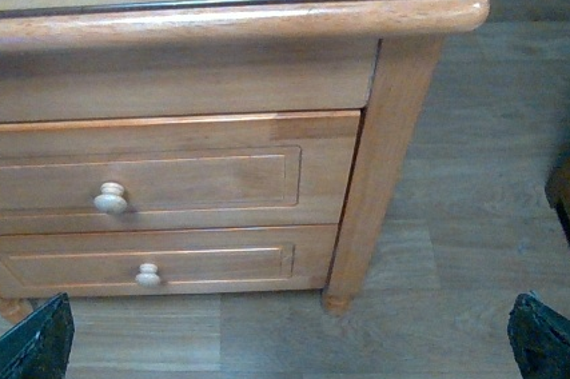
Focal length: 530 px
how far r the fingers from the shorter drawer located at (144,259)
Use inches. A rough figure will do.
17 inches
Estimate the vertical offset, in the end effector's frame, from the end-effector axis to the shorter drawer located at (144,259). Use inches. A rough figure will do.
10 inches down
